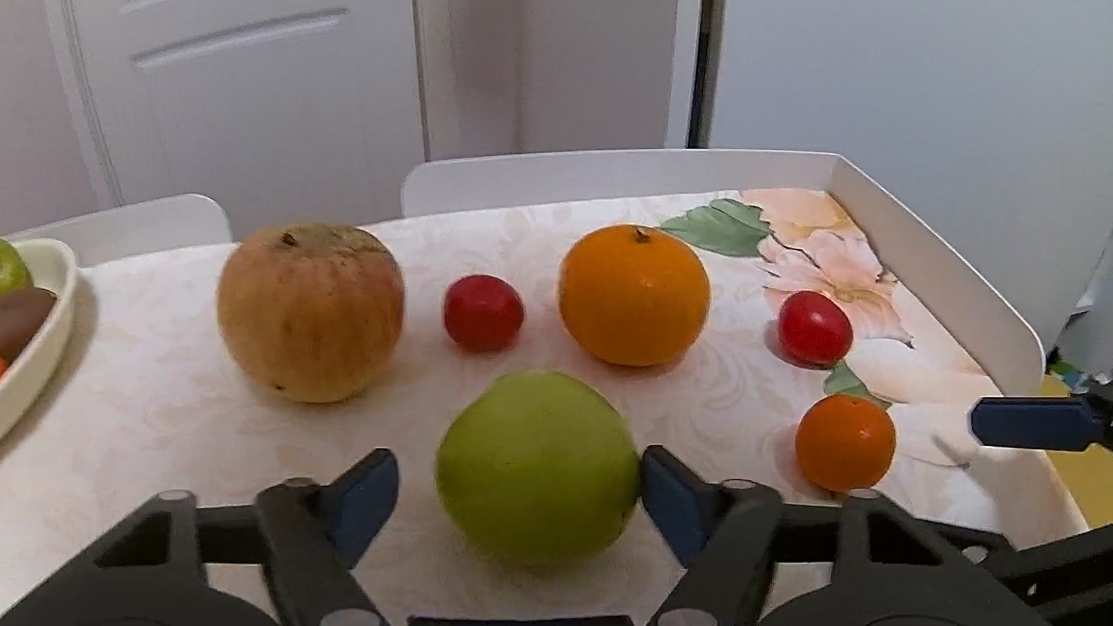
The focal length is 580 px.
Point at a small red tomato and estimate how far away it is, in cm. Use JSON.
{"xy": [483, 313], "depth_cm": 22.4}
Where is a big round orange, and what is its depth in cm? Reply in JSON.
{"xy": [633, 295], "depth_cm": 20.3}
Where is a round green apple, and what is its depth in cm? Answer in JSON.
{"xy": [537, 467], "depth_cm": 12.8}
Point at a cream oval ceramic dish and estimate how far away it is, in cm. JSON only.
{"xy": [37, 370], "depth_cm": 19.3}
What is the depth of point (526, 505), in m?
0.127
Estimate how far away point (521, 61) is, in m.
1.012
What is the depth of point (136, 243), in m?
0.286
